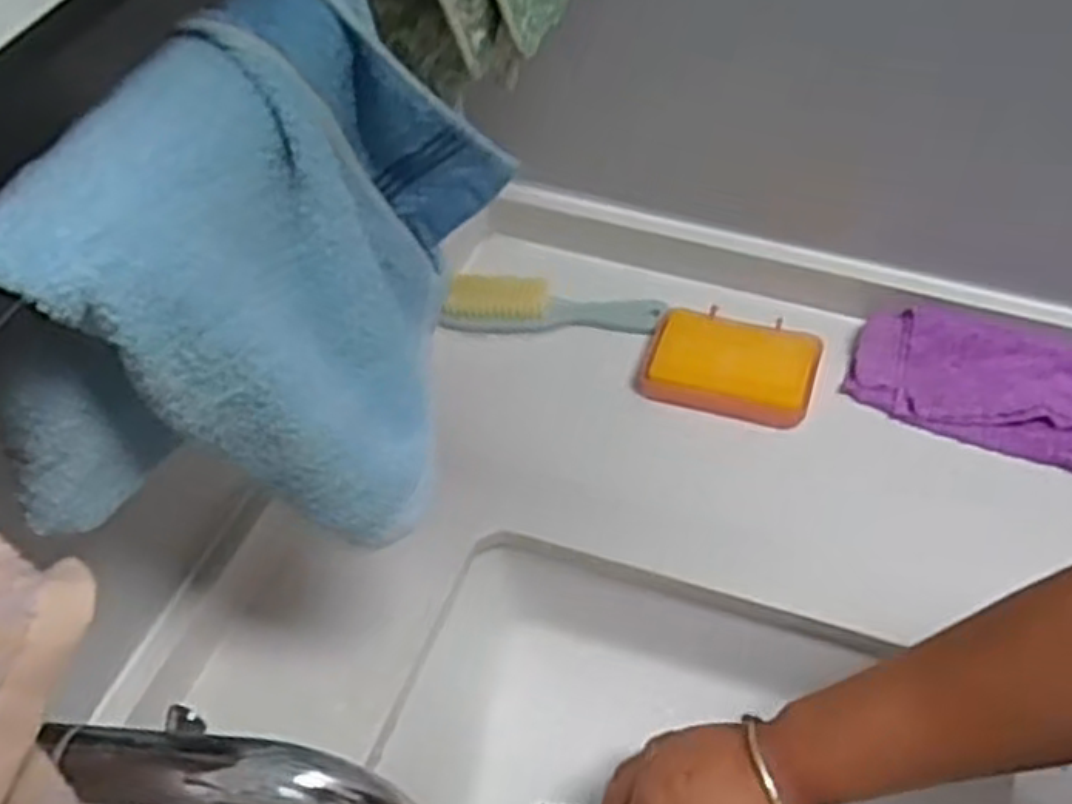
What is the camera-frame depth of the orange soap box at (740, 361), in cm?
70.1
